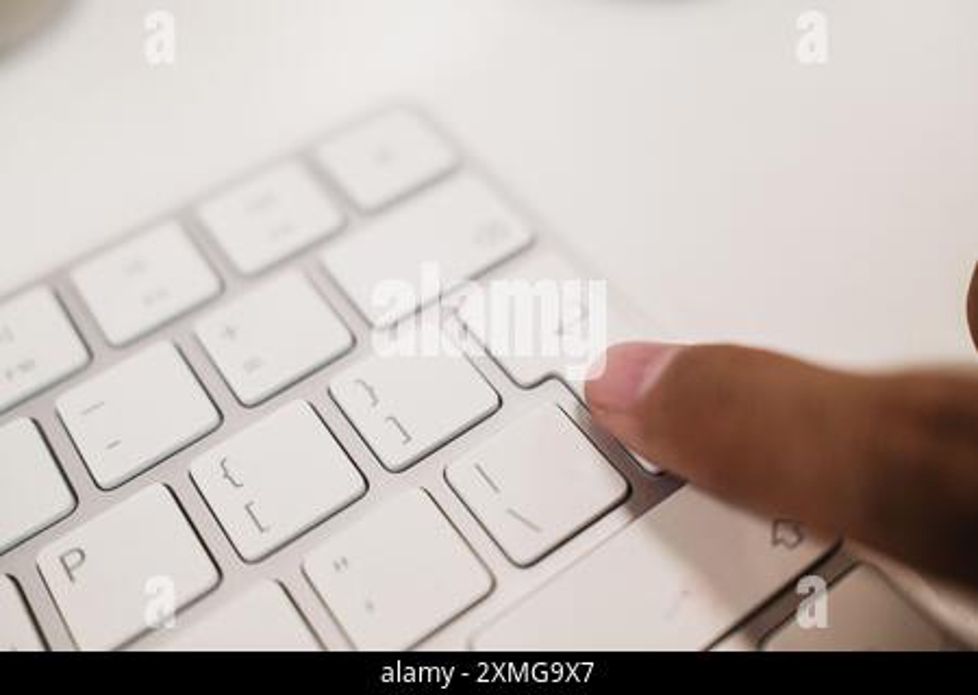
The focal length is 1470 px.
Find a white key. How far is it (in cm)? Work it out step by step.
Pixel: (661, 583)
Opposite edges: (474, 643), (826, 544)
Apparent span = √((826 - 474)² + (643 - 544)²) = 366 px
True span ≈ 3.9 cm
Depth = focal length × true span / apparent span = 1470 × 3.9 / 366 = 15.7 cm
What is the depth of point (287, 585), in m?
0.159
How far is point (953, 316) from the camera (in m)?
0.173
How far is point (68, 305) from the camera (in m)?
0.182
